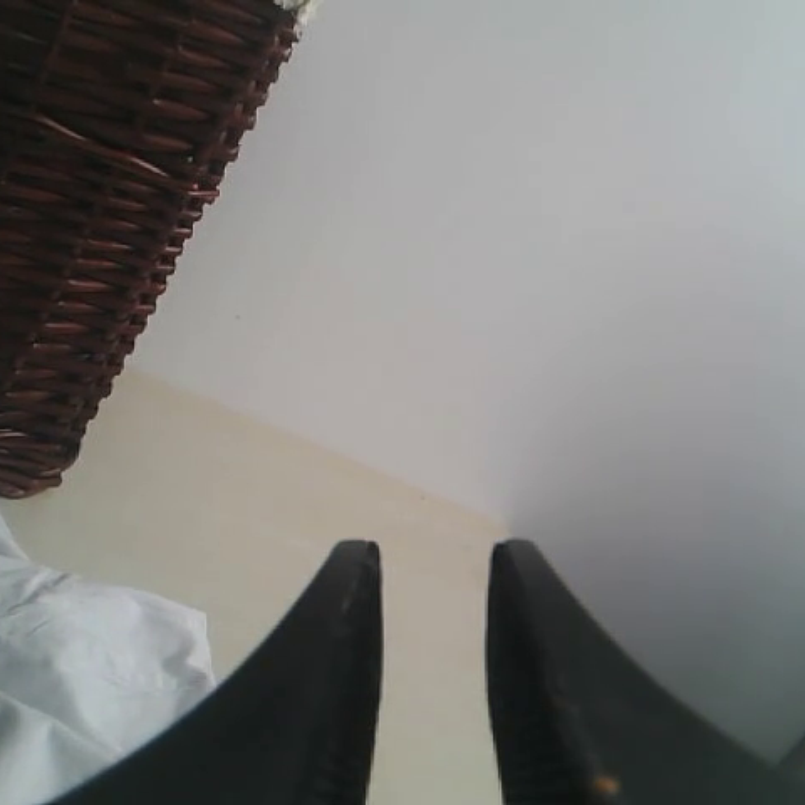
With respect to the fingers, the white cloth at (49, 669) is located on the left.
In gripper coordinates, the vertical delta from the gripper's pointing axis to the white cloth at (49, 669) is seven inches down.
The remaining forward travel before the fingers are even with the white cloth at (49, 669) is eight inches.
